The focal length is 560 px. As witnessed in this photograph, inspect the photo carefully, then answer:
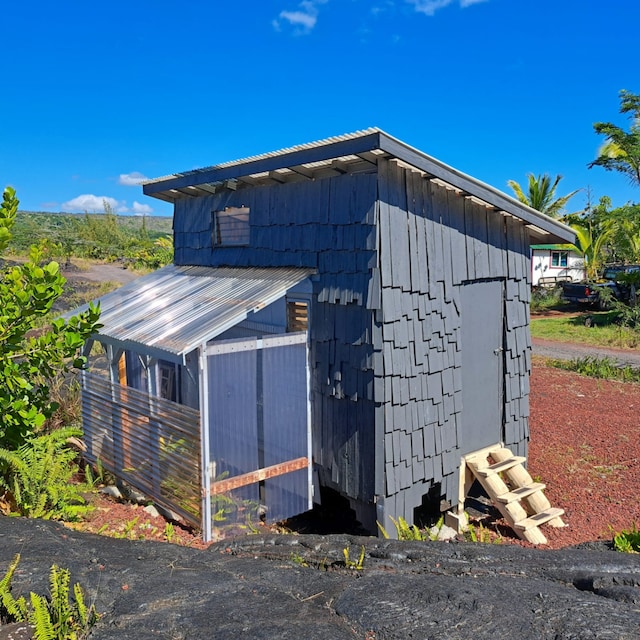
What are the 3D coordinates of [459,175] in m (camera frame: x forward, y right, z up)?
(6.01, 1.51, 1.56)

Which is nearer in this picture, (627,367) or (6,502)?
(6,502)

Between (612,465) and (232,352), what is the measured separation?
5549mm

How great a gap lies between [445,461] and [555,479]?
6.33 feet

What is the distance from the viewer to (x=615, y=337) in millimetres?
17141

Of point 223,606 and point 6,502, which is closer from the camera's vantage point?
point 223,606

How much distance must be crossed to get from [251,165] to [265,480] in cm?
375

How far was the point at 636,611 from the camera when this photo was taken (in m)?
2.94

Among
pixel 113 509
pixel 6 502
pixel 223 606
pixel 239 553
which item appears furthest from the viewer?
pixel 113 509

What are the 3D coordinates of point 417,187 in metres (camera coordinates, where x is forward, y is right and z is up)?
(6.05, 1.06, 1.44)

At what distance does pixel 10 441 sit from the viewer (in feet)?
18.0

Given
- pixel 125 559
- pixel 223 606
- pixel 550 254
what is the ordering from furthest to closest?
1. pixel 550 254
2. pixel 125 559
3. pixel 223 606

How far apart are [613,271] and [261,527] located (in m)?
21.2

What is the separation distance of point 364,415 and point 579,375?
8.48m

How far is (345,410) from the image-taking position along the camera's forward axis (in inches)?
244

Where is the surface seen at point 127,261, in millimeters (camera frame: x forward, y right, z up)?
(38875, -13453, 4088)

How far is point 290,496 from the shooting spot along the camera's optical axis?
6.41m

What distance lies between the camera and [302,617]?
279 cm

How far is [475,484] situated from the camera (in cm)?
766

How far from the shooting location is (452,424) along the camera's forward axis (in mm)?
6617

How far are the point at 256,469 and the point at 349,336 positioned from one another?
1763 mm

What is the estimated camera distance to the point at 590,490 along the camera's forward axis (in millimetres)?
7059

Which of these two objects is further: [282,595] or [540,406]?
[540,406]
